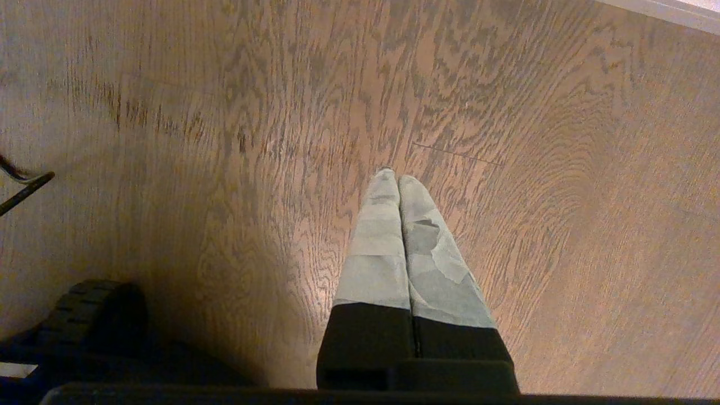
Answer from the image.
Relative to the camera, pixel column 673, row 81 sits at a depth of 49 centimetres.
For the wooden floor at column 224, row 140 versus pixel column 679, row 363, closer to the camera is the wooden floor at column 224, row 140.
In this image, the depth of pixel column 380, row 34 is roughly 46 centimetres.
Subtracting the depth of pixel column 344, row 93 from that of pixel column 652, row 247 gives 7 centimetres.
